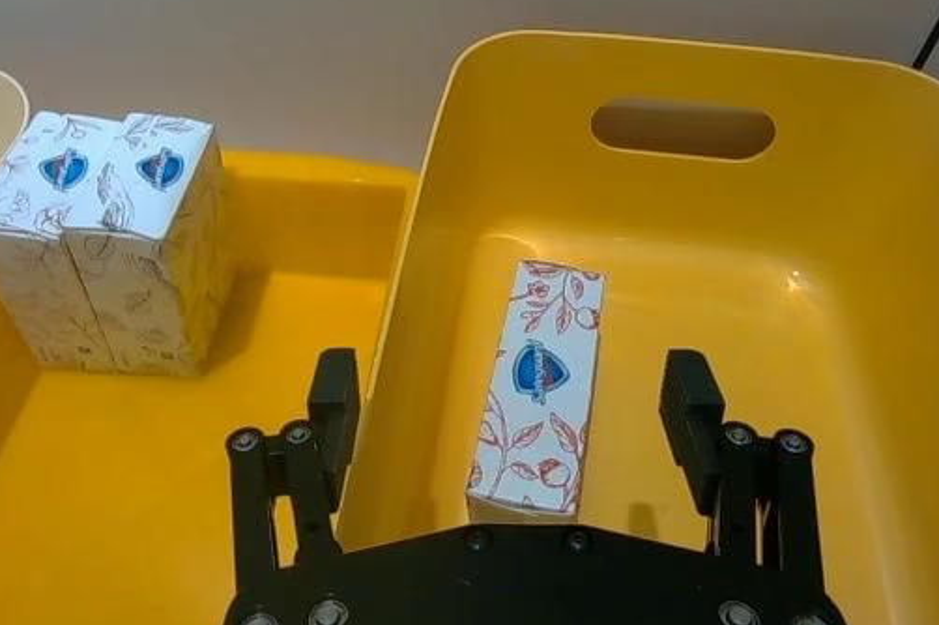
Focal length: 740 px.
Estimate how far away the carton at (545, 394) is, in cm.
25.4
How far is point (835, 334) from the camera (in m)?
0.344
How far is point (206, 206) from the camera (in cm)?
28.8
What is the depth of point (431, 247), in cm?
26.8
